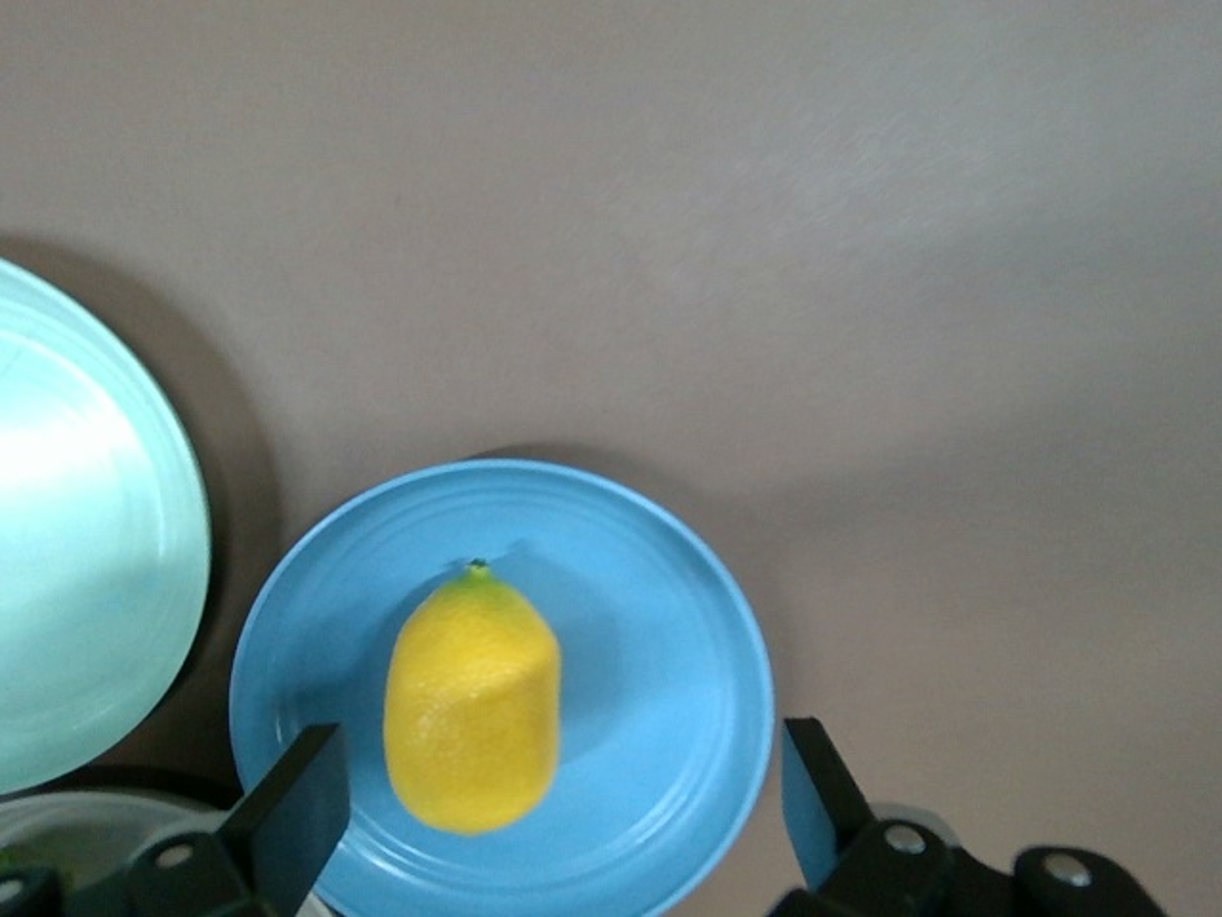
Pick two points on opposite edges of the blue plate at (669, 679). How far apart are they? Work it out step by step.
Physical size ≈ 19.2 cm
Edges: (231, 688), (772, 688)
Apparent size = 772 − 231 = 541 px
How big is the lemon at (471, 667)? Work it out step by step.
Physical size ≈ 8.6 cm
Edges: (471, 564), (471, 833)
Apparent size = 833 − 564 = 269 px
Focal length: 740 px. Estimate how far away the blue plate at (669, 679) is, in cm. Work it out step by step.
Depth = focal length × physical size / apparent size = 740 × 19.2 / 541 = 26.3 cm
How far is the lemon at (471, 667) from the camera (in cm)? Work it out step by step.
Depth = focal length × physical size / apparent size = 740 × 8.6 / 269 = 23.7 cm
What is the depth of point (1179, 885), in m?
0.317
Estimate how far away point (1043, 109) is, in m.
0.263
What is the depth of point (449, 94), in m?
0.255
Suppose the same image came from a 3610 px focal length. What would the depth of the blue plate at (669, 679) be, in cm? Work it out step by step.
Depth = focal length × physical size / apparent size = 3610 × 19.2 / 541 = 128.1 cm
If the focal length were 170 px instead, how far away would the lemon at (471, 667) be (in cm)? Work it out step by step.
Depth = focal length × physical size / apparent size = 170 × 8.6 / 269 = 5.4 cm
